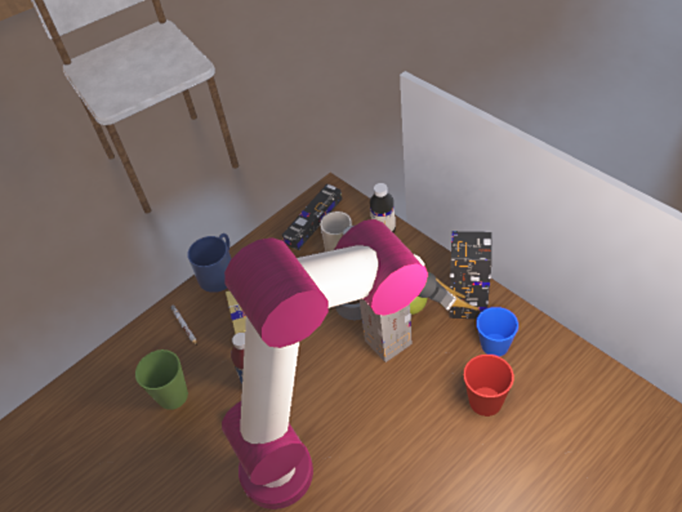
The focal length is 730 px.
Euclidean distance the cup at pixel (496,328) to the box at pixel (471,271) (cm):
16
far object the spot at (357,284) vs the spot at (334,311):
spot at (334,311)
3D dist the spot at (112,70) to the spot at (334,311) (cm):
144
